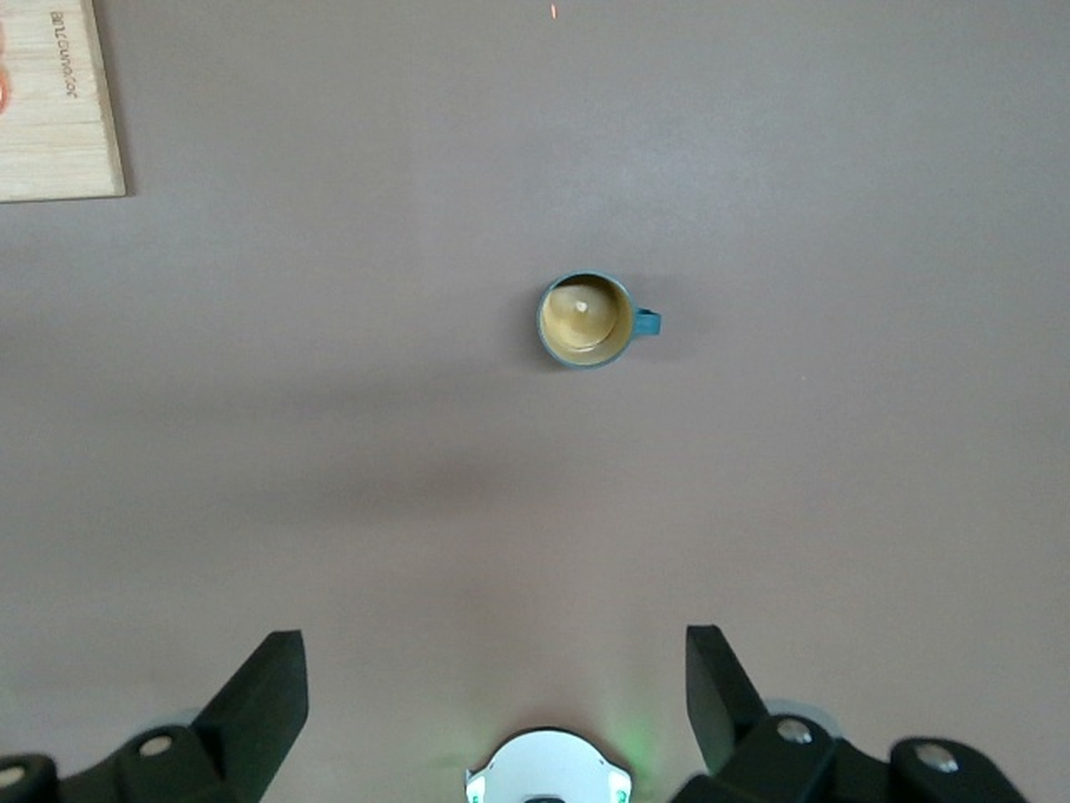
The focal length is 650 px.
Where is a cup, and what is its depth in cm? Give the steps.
Location: (589, 317)
Endpoints: (543, 345), (627, 293)
Apparent size = √((627 − 543)² + (345 − 293)²) = 99 px
Physical size ≈ 9.2 cm
Distance = focal length × physical size / apparent size = 650 × 9.2 / 99 = 60.4 cm
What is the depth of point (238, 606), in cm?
71.0
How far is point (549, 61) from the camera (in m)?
0.582
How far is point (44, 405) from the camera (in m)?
0.664
